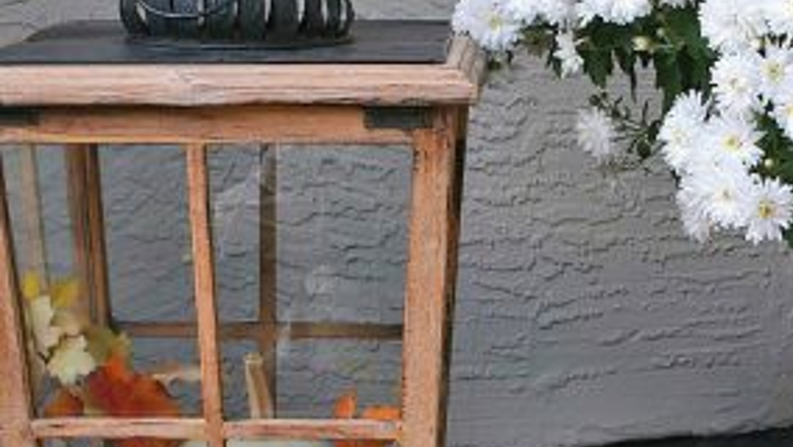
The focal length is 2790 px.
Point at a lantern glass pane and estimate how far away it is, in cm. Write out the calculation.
Pixel: (311, 272)
Edge pixels: (308, 143), (311, 414)
Size in the image = sqrt((311 - 308)^2 + (414 - 143)^2) = 271 px
Real size: about 15.6 cm
Distance from the camera = focal length * real size / size in the image = 2790 * 15.6 / 271 = 160.6 cm
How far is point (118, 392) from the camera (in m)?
1.611
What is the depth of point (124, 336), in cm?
161.4
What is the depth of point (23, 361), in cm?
160.2
